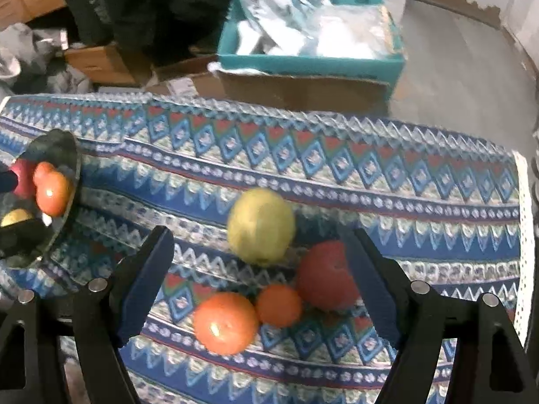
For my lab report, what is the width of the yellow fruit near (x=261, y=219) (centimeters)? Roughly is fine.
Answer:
7 centimeters
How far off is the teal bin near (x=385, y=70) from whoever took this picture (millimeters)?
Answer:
437 millimeters
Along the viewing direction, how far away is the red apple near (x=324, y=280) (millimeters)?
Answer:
223 millimeters
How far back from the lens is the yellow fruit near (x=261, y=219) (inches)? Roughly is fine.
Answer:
10 inches
